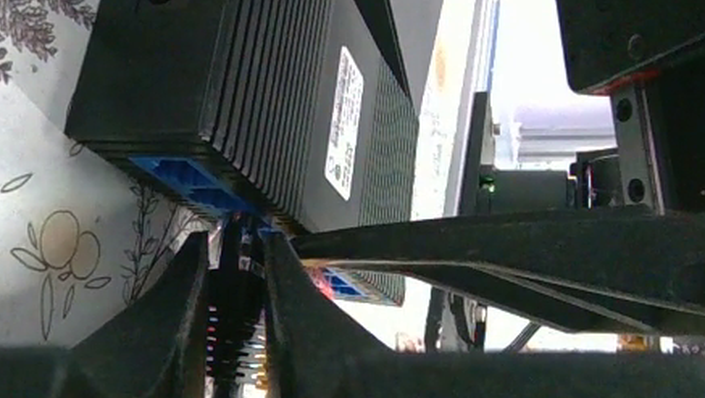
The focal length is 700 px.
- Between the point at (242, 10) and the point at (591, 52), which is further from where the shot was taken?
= point at (591, 52)
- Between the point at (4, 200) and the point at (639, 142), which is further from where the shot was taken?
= point at (639, 142)
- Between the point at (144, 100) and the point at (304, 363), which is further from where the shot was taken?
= point at (144, 100)
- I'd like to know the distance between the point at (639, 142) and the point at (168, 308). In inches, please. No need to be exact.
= 5
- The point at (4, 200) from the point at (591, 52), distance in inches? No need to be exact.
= 6
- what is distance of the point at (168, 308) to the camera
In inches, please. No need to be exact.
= 4
